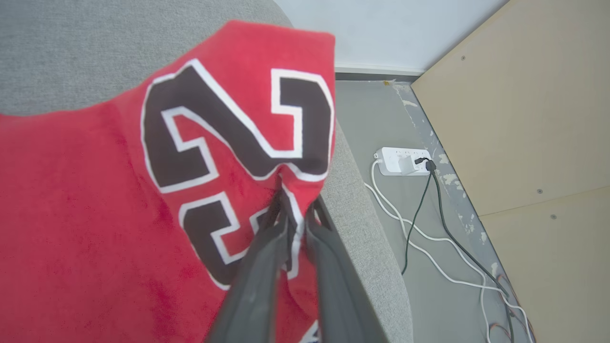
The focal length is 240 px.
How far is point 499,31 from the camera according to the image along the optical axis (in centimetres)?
66.7

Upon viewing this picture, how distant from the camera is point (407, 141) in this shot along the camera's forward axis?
813 mm

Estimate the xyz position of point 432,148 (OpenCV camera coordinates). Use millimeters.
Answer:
(468, -147, 860)

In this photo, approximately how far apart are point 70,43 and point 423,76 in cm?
102.6

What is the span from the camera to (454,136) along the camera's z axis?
0.845m

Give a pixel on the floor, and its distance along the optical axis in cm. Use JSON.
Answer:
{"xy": [371, 119], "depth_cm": 77.6}

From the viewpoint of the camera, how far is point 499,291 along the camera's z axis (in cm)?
74.0

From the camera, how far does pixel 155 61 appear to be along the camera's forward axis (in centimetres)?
18.5

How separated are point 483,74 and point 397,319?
856 millimetres

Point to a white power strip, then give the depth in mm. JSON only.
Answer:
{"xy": [400, 162], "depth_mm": 741}

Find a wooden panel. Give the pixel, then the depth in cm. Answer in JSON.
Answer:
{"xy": [524, 119], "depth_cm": 66.1}

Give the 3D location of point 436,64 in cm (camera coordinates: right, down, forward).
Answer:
(48.3, -45.9, 84.8)

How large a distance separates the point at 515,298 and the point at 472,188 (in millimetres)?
400

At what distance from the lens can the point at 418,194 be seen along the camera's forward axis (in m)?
0.750

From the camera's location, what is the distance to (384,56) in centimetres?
73.1

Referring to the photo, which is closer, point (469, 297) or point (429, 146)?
point (469, 297)

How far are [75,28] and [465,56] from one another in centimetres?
98.0

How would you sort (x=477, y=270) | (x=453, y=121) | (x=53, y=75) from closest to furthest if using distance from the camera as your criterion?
(x=53, y=75), (x=477, y=270), (x=453, y=121)

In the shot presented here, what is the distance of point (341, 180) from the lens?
24.2 centimetres

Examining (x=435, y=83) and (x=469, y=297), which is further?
(x=435, y=83)
